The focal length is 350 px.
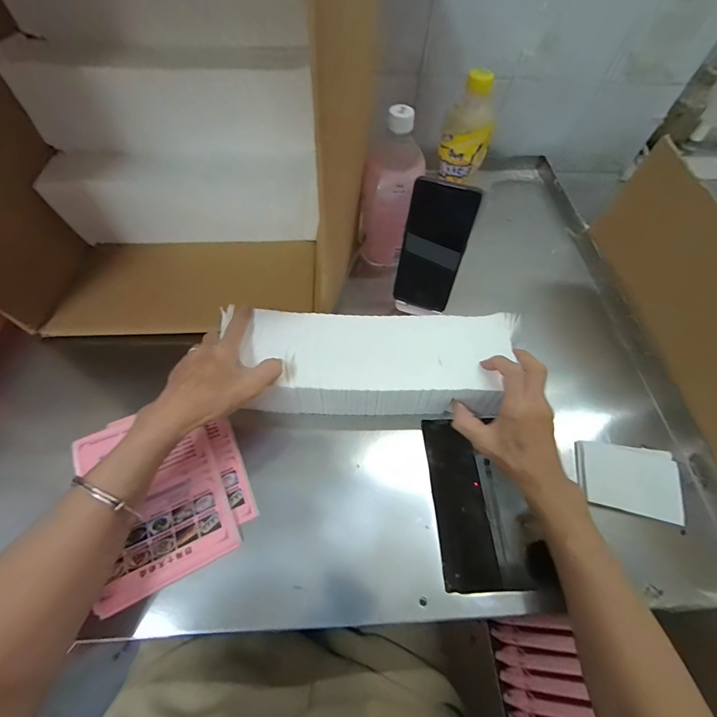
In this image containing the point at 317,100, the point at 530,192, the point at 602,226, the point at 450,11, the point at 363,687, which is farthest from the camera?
the point at 602,226

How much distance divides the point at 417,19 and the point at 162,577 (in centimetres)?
74.3

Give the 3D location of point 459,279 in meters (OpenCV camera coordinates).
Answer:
(0.163, -0.127, 0.561)

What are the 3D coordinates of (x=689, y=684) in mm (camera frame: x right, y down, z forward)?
(238, 236, 252)

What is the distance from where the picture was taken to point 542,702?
1.145 ft

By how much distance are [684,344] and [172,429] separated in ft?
2.700

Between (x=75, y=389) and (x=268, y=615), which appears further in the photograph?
(x=75, y=389)

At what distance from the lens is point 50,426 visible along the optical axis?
604 millimetres

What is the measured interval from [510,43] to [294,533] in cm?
77.6

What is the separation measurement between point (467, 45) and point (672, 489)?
646 mm

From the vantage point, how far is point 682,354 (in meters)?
0.630

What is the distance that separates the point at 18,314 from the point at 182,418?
0.998ft

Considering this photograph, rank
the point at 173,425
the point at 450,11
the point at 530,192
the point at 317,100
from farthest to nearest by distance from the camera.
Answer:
the point at 530,192
the point at 450,11
the point at 173,425
the point at 317,100

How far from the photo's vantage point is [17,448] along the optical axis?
582 millimetres

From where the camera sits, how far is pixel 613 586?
0.281 metres

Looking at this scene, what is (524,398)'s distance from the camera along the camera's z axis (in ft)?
1.136

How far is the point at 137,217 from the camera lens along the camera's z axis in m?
0.522

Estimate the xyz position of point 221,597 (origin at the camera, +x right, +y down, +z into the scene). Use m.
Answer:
(-0.170, 0.296, 0.432)

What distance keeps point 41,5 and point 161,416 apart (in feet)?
1.825

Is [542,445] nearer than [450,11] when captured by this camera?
Yes

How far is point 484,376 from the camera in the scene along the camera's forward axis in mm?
380

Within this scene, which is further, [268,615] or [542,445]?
[268,615]

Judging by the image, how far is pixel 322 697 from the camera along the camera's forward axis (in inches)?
16.13
